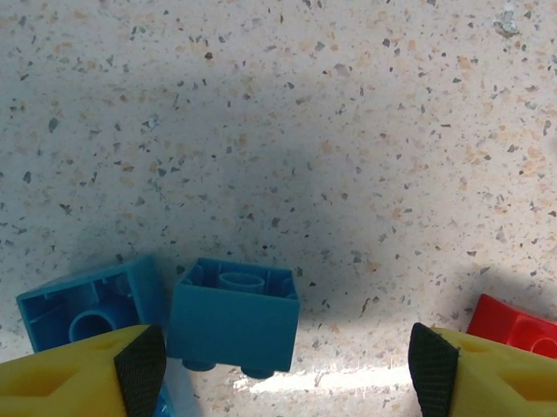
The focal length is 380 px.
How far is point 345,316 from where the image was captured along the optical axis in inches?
4.95

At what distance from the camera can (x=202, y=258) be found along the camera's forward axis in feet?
0.397

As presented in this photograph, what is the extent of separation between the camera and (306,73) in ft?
0.393

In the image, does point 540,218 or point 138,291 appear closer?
point 138,291

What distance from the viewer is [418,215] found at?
0.407ft

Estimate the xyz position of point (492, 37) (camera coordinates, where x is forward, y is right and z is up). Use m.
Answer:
(0.121, 0.070, 0.056)

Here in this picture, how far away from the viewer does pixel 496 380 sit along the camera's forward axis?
6.4cm

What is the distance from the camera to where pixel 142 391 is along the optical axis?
0.083 meters

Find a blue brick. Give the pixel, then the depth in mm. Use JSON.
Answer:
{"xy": [232, 314], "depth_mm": 90}

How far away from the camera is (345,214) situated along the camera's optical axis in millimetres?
123

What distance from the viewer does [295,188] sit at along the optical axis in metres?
0.122

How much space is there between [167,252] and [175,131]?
0.129ft

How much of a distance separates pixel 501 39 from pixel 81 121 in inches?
5.48

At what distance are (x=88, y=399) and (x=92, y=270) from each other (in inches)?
2.39

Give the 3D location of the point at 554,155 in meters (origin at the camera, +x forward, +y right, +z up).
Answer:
(0.124, 0.093, 0.018)

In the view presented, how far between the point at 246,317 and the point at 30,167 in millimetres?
87

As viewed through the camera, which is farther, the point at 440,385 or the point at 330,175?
the point at 330,175

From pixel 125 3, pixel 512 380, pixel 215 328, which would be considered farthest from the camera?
pixel 125 3
